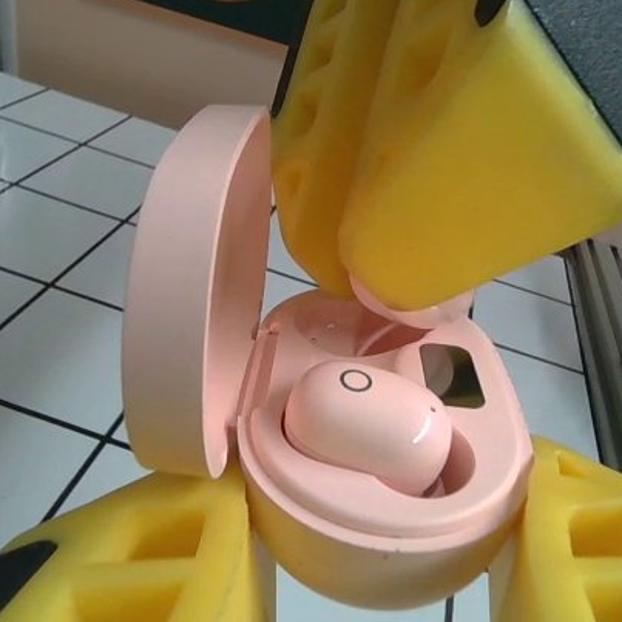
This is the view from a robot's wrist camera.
I need the length of the pink earbud at 360,417. Roughly is fine. Write numbers in words. -> Two centimetres
What distance is the charging case from the camera at? Roughly is fine. Write numbers in words. -> Seven centimetres
Taking depth into account, what's the distance between the lid at 202,235 and the pink earbud at 360,417? Roughly is fine. Write numbers in words. -> Three centimetres
Does the width of the pink earbud at 360,417 exceed 3 centimetres? -> No
